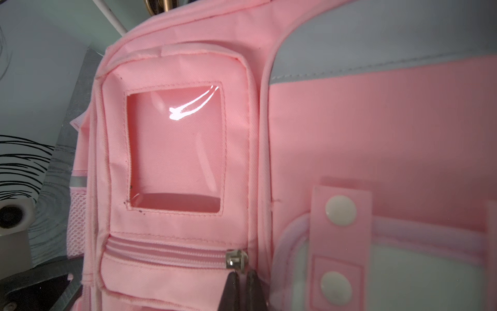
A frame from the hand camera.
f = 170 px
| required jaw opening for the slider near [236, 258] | 0.012 meters |
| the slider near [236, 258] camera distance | 0.088 meters |
